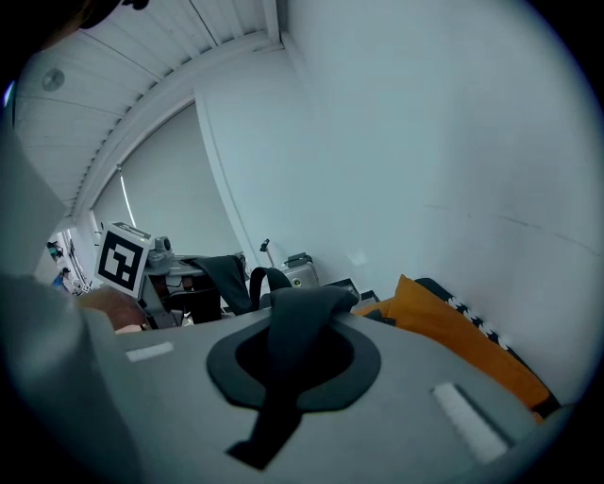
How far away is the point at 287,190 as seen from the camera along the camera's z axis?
1.238 meters

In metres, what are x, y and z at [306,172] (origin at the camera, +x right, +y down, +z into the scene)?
(0.044, -0.586, 1.190)

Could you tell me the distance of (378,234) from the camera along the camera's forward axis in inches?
33.46

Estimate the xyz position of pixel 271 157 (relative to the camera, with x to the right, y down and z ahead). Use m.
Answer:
(-0.265, -0.722, 1.150)

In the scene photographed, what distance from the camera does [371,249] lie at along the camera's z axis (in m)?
1.032

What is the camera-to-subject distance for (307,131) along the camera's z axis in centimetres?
108.1

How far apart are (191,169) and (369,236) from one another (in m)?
1.927

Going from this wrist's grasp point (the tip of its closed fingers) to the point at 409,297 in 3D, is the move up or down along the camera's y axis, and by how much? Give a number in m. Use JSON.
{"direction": "down", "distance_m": 0.151}

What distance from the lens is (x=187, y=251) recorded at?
1.583 meters

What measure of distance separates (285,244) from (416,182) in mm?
1157

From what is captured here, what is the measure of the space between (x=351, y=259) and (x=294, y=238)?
591 mm

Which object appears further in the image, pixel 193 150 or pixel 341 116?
pixel 193 150

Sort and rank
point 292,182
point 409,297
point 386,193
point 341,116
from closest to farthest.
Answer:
point 409,297 → point 386,193 → point 341,116 → point 292,182

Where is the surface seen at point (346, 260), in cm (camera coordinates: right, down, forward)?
(47.4, 22.2, 144.1)

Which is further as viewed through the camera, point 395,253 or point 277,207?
point 277,207

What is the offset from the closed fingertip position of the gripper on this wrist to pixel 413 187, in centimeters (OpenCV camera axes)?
(43.5, -24.9, 33.8)

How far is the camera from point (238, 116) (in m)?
1.025

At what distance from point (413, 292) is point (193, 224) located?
2020 millimetres

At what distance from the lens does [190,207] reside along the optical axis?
4.625 feet

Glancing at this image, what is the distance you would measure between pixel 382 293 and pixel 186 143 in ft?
8.220

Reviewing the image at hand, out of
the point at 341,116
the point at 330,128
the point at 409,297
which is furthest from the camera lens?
the point at 330,128

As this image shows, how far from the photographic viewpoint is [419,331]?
0.320 m

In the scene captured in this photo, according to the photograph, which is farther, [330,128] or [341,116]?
[330,128]

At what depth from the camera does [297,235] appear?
4.472 feet

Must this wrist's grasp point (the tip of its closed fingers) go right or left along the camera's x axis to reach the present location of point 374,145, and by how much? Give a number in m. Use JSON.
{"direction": "right", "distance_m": 0.359}

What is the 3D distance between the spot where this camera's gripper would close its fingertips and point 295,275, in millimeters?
1084

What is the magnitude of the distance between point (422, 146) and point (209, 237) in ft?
6.264
